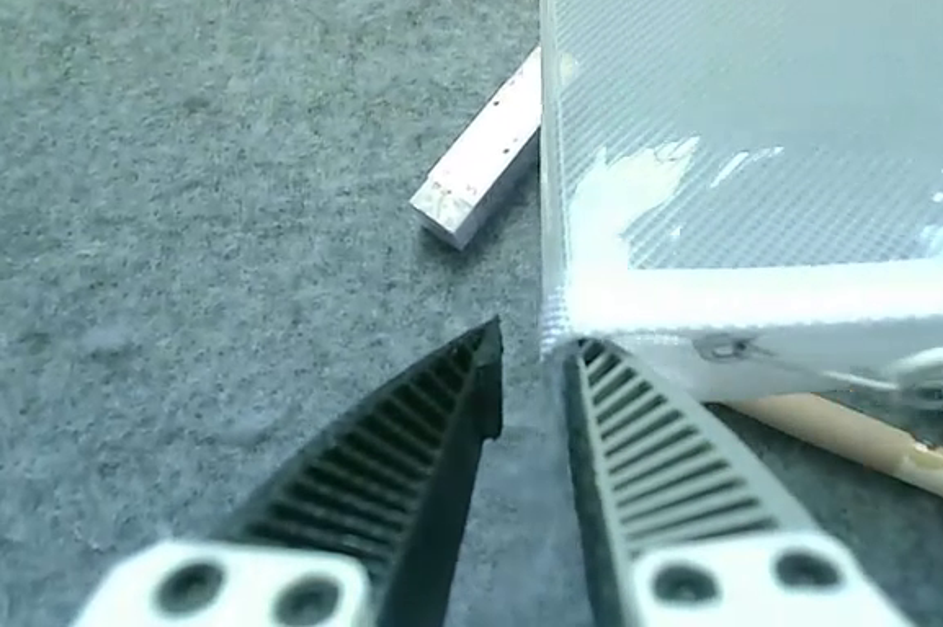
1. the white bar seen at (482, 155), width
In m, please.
Approximately 0.020 m.
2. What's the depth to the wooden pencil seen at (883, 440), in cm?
Approximately 16.3 cm.
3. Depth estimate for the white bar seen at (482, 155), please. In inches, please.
Approximately 7.6 in.
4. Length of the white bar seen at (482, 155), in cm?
Approximately 4.6 cm.
